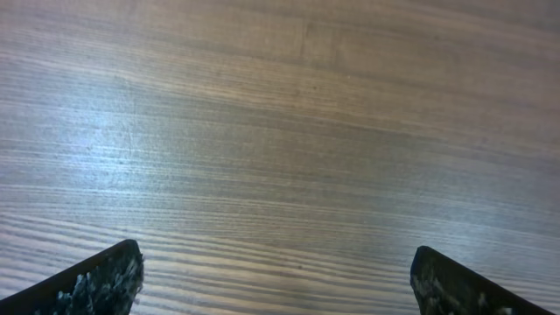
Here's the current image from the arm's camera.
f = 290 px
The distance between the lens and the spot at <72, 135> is 237 millimeters.
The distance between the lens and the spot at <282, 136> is 261 millimeters.
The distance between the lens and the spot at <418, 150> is 277 millimeters.
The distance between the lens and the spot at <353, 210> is 257 millimeters.
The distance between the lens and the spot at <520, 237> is 275 millimeters.
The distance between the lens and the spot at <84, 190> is 230 millimeters.
